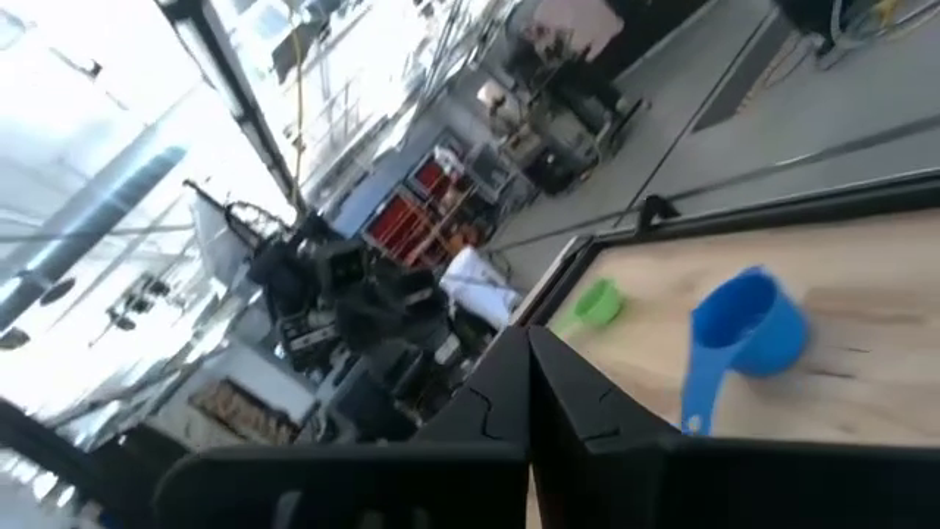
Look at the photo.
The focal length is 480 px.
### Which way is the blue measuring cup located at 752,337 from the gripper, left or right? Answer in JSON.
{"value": "right"}

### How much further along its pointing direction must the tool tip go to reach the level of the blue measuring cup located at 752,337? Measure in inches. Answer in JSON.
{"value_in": 8.0}

